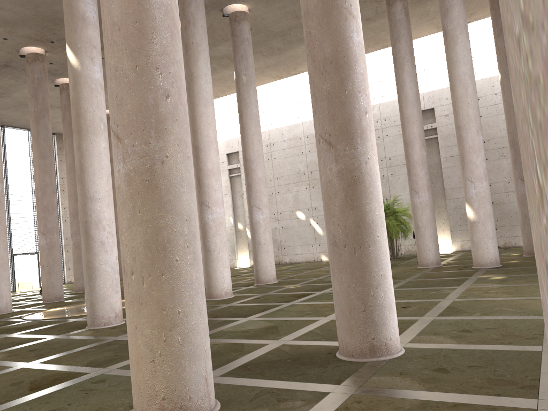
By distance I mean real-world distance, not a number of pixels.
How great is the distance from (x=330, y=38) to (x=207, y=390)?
4471mm

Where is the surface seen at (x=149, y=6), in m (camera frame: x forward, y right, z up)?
(4.67, -1.22, 1.96)

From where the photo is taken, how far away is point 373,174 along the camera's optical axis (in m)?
6.12

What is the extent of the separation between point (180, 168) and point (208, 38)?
57.2 ft

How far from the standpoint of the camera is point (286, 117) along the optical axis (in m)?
28.5

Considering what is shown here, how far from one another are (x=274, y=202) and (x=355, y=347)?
23.0 meters

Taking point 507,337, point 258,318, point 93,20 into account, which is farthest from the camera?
point 93,20

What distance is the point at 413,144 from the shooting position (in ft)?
57.0

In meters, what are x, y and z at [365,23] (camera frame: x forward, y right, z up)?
(20.73, 3.98, 7.93)

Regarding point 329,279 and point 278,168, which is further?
point 278,168

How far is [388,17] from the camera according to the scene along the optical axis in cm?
1800

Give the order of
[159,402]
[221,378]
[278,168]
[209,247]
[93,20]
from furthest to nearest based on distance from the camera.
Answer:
[278,168], [209,247], [93,20], [221,378], [159,402]

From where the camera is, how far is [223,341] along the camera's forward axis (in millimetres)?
7973

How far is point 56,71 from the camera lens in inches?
882

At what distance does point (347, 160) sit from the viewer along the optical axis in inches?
238

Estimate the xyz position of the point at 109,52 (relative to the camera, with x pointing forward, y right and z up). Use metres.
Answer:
(4.70, -1.63, 1.51)

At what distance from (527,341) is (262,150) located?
12957mm

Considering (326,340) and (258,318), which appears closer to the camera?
(326,340)

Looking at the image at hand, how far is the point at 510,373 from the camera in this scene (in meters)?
4.85

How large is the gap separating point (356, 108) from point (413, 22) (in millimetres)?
17259

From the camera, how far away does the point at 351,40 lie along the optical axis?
618cm

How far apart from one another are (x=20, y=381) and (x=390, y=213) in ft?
61.4
